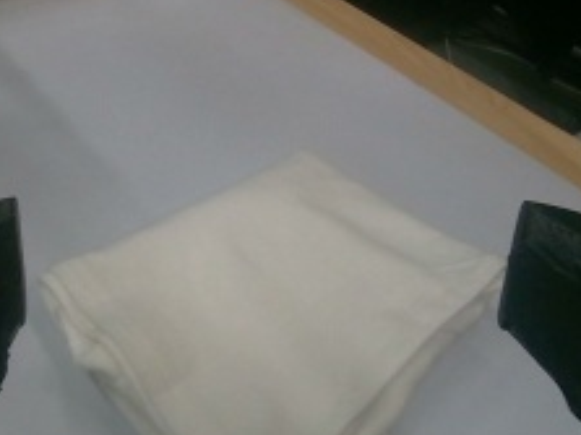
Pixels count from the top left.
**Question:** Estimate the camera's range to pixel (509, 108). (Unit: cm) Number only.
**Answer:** 51.4

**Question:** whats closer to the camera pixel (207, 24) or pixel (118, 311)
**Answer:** pixel (118, 311)

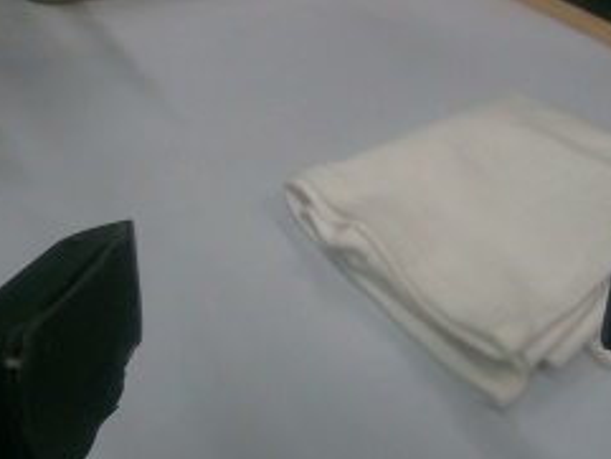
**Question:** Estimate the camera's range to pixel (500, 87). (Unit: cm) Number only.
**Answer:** 38.5

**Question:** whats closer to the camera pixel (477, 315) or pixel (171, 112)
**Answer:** pixel (477, 315)

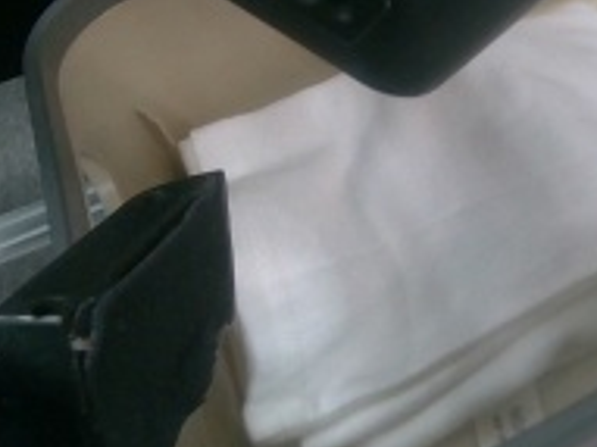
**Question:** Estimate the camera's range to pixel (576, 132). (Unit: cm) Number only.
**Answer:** 20.5

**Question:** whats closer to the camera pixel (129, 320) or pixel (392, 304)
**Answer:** pixel (129, 320)

